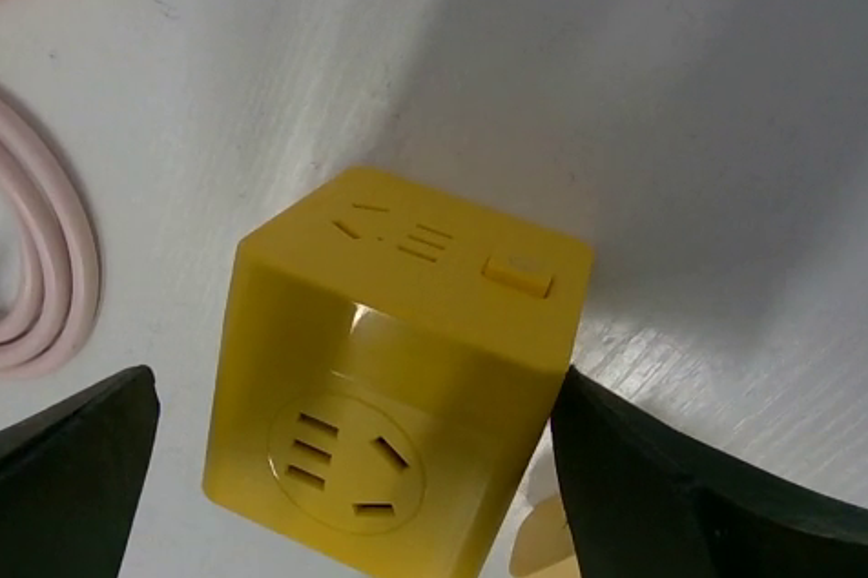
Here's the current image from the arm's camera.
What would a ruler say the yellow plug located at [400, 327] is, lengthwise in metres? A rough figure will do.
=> 0.08
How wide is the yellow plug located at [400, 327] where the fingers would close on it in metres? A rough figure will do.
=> 0.06
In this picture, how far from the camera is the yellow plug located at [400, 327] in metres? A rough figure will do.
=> 0.11
